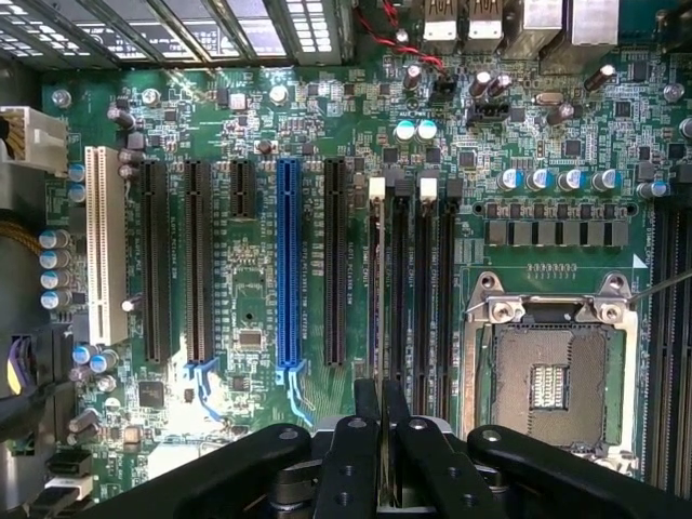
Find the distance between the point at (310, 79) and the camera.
18.8 cm

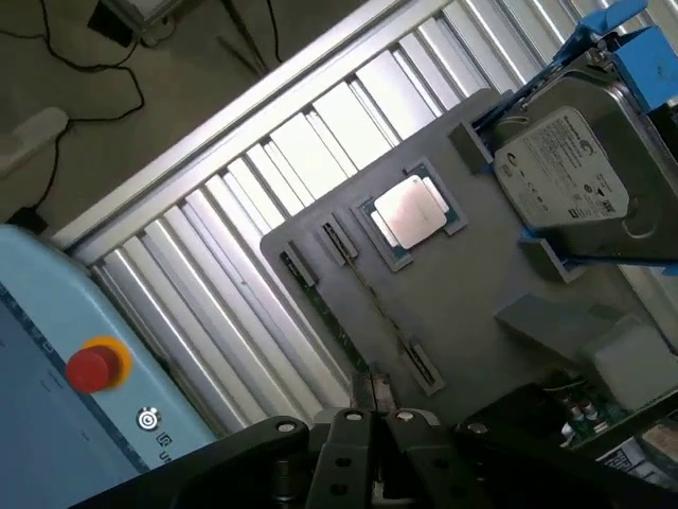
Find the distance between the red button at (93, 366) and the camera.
26.4 cm

